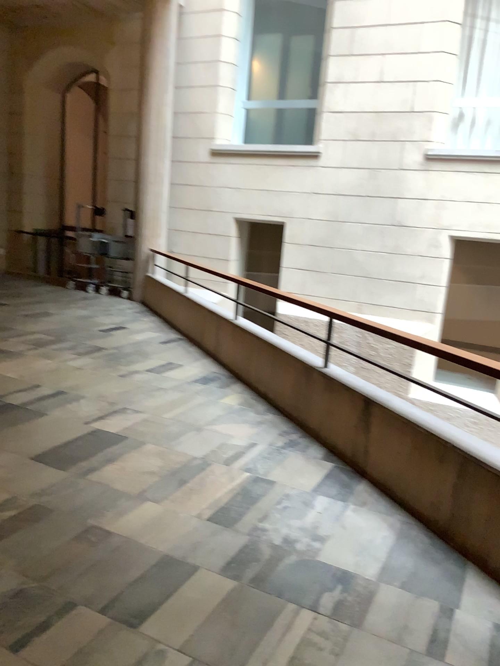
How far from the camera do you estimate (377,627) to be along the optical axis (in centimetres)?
214

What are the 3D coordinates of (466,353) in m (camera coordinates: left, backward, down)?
(-1.11, -2.86, 0.12)

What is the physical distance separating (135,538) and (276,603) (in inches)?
29.3

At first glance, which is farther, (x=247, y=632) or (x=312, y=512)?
(x=312, y=512)

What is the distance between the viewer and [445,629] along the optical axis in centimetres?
216

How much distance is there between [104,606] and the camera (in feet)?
7.00

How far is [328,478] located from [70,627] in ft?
5.82

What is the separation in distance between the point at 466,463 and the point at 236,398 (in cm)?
240

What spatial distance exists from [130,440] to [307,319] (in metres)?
1.80

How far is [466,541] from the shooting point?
2654 millimetres

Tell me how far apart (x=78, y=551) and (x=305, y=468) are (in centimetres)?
152

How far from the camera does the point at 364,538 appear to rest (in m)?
2.75

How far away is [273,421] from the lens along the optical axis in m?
4.27

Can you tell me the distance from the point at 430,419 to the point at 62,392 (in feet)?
9.47

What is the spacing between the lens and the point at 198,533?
8.77 ft

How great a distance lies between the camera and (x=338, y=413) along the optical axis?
3.76m

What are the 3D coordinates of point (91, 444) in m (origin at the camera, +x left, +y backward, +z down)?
(1.03, -3.56, 0.73)

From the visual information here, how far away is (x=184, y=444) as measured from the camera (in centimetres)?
370

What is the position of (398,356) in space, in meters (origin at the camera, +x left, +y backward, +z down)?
(-0.88, -3.31, 0.15)
